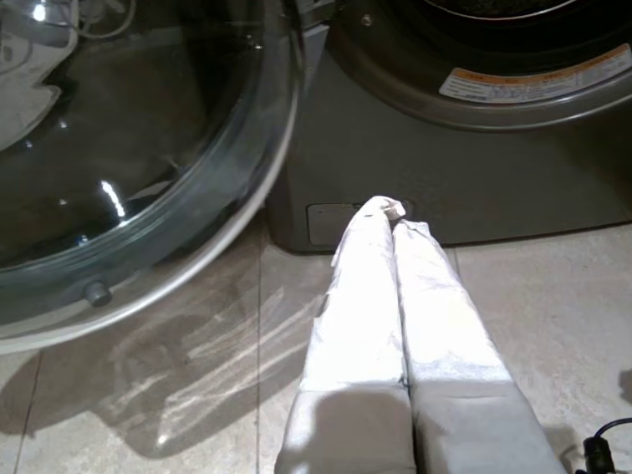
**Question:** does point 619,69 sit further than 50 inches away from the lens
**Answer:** No

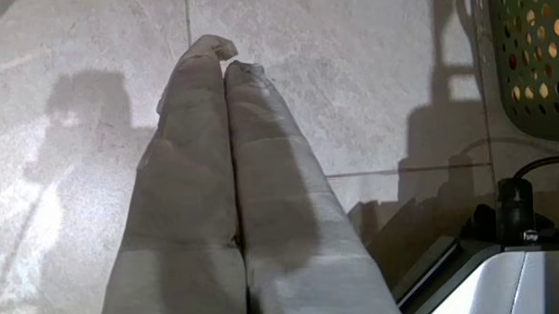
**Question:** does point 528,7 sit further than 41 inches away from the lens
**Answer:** No

